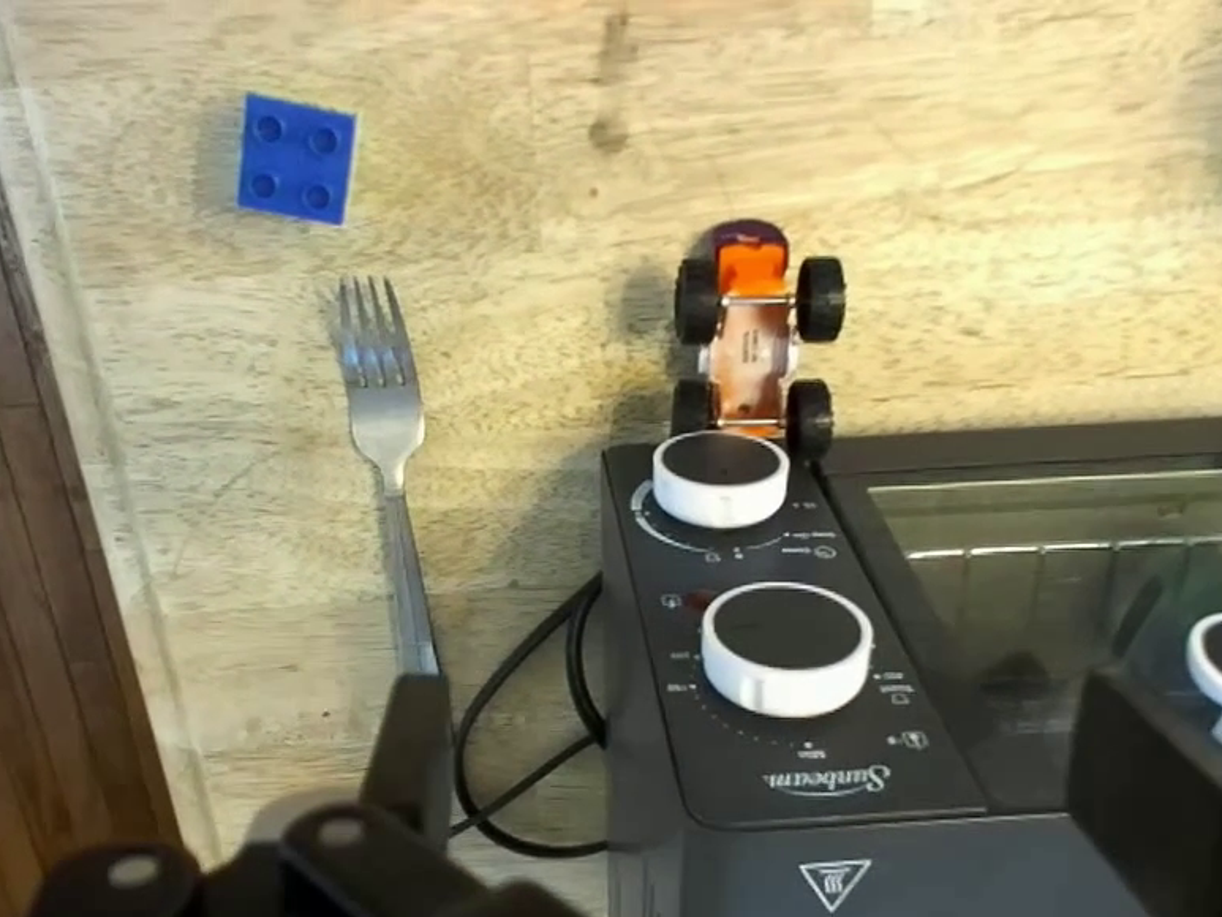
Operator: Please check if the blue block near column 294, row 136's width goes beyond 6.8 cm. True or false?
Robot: false
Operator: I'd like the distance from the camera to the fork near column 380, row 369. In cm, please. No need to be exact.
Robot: Close to 41 cm.
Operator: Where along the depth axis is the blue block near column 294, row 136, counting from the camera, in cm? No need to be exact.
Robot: Maybe 34 cm.
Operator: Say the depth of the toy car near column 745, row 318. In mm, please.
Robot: Somewhere near 391 mm.
